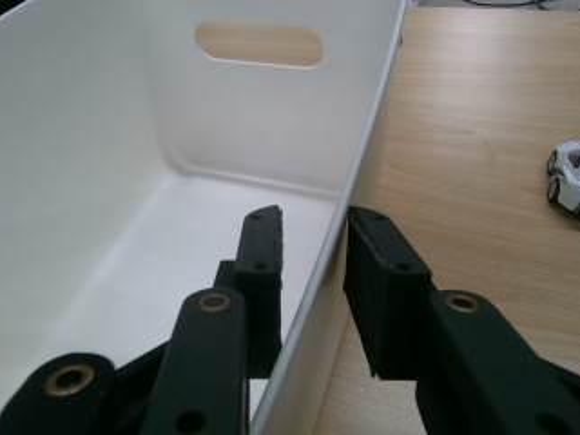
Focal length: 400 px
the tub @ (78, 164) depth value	23.5 cm
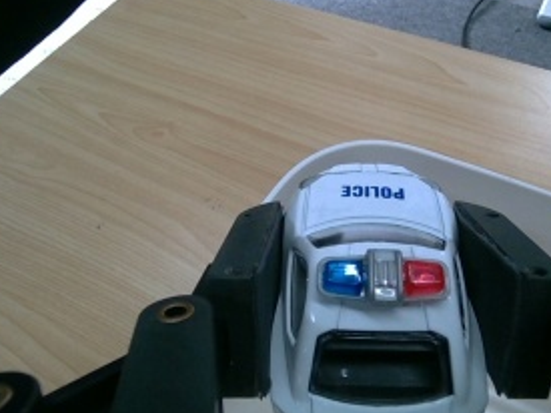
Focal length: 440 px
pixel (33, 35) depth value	117.4 cm
